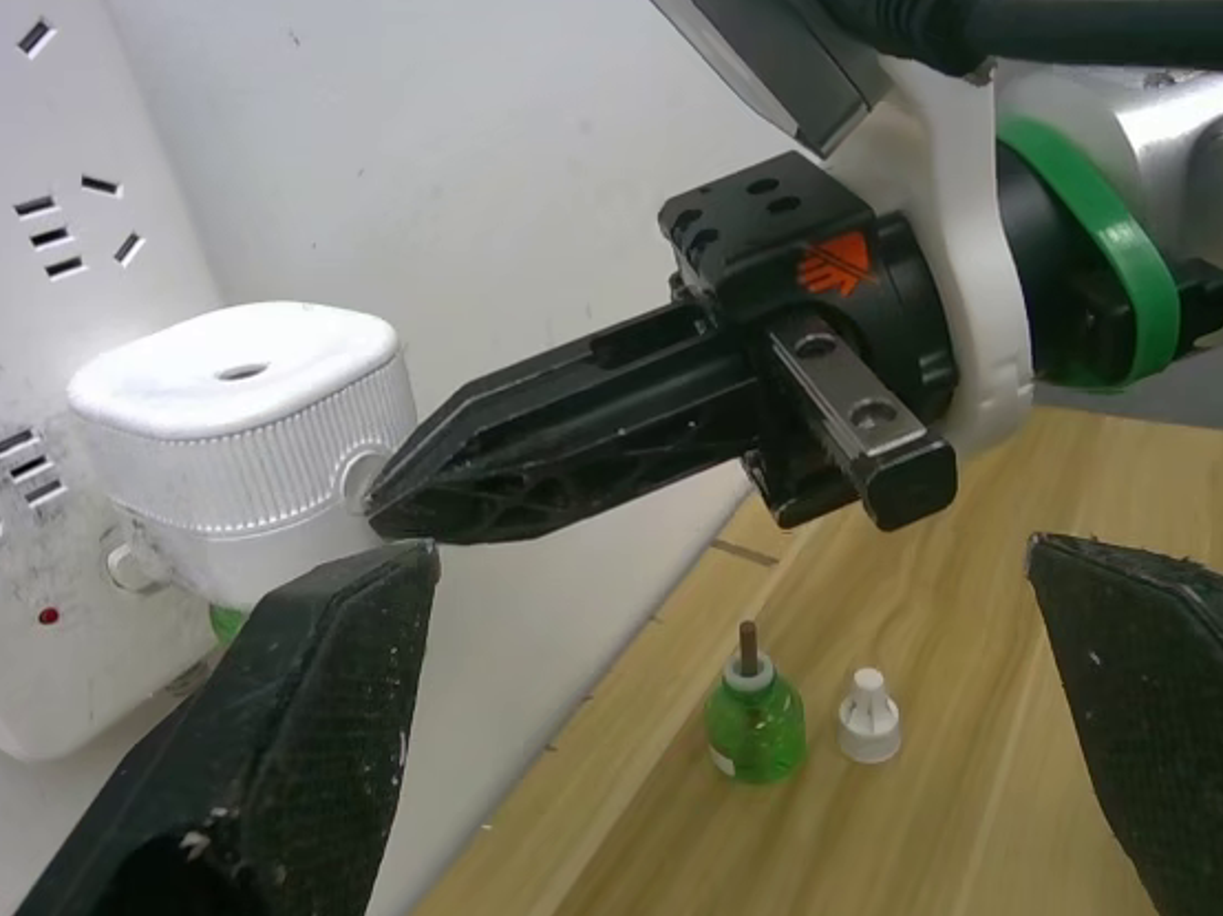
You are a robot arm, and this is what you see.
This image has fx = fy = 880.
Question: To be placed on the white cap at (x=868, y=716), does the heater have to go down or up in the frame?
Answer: down

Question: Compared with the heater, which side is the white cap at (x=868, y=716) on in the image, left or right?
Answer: right

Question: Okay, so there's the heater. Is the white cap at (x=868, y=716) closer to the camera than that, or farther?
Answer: farther

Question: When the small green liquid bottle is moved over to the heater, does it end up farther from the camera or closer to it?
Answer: closer

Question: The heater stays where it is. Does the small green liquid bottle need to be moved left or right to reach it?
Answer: left

